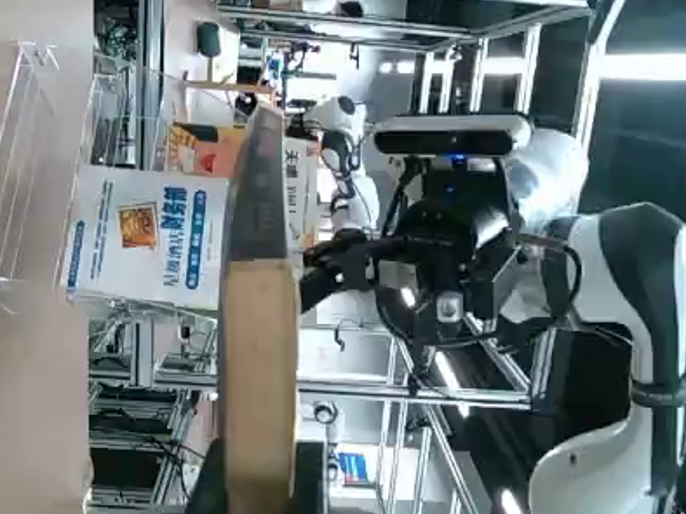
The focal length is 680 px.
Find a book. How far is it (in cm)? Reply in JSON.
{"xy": [258, 352], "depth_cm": 11.7}
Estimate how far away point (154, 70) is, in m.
1.73
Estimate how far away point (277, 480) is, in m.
0.12
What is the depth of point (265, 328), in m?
0.12
